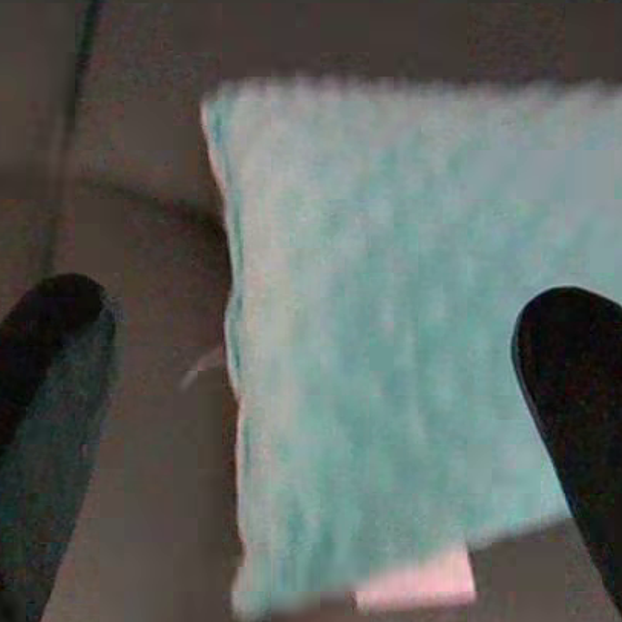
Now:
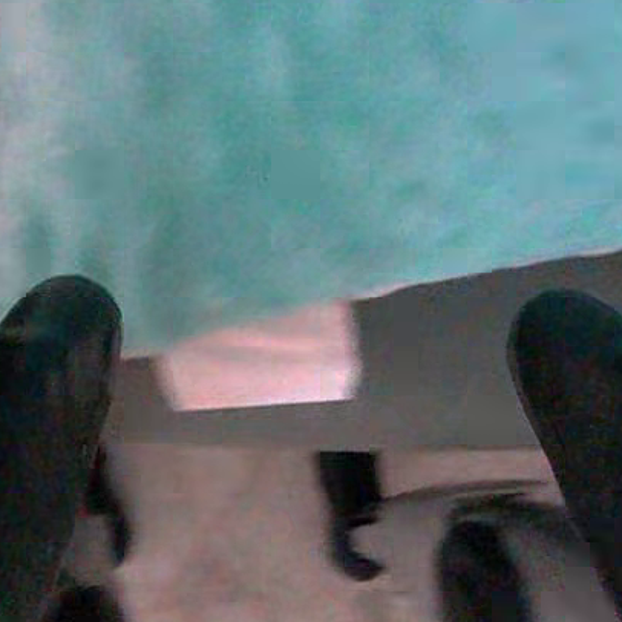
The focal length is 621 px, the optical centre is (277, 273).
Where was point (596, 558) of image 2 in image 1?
on the gripper
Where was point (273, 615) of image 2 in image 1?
out of view
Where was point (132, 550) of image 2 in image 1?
out of view
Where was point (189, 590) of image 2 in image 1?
out of view
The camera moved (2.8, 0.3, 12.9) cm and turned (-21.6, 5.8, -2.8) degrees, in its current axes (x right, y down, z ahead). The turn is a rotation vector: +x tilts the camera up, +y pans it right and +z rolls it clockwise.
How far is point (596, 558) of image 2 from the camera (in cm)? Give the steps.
In image 1: it moves with the camera, so can't triangulate
Depth ~ 7.8 cm
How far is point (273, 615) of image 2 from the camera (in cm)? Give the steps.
In image 1: out of view, so can't triangulate
Depth ~ 67.7 cm
